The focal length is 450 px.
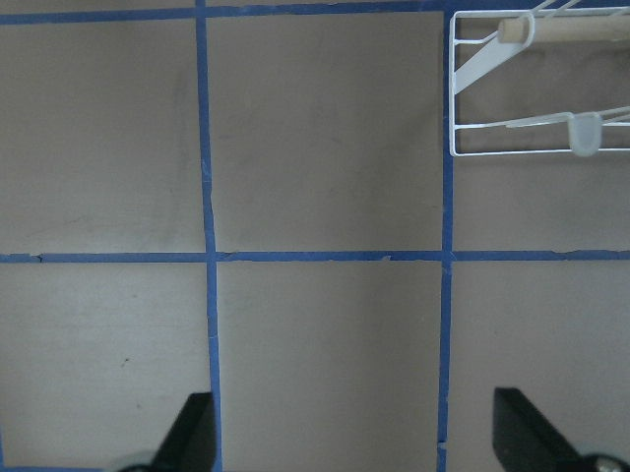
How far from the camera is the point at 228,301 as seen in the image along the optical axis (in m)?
0.468

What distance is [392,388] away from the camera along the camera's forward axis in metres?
0.471

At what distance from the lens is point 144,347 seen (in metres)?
0.478

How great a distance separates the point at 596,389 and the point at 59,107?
0.612 meters

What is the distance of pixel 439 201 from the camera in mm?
448

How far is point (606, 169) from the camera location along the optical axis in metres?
0.437

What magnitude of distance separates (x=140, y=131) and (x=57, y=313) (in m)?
0.211

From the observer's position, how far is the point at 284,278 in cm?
46.3

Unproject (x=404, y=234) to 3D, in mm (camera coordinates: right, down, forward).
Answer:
(83, 1, 453)

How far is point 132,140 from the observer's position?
1.489ft

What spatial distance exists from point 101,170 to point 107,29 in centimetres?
13.7

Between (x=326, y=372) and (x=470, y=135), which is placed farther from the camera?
(x=326, y=372)

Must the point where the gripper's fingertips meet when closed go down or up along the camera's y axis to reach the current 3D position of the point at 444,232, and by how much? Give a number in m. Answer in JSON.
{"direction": "up", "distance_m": 0.061}

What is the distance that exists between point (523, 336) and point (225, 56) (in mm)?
405

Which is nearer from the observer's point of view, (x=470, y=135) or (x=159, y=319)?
(x=470, y=135)

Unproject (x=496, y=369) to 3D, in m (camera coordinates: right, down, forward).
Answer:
(0.179, 0.139, 0.464)

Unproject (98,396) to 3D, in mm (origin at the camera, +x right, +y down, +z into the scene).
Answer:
(-237, 176, 486)

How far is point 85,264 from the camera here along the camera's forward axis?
0.470m

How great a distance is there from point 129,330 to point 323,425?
0.743 ft

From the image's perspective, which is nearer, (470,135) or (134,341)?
(470,135)

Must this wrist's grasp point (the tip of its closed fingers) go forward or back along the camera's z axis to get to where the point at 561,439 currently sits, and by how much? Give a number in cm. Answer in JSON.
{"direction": "back", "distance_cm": 4.7}

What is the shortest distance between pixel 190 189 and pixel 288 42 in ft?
0.566

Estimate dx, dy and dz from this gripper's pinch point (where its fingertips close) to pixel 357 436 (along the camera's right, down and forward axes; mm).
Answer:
(28, 154, 319)

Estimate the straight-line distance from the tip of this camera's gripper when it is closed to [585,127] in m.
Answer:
0.249

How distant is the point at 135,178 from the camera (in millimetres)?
458
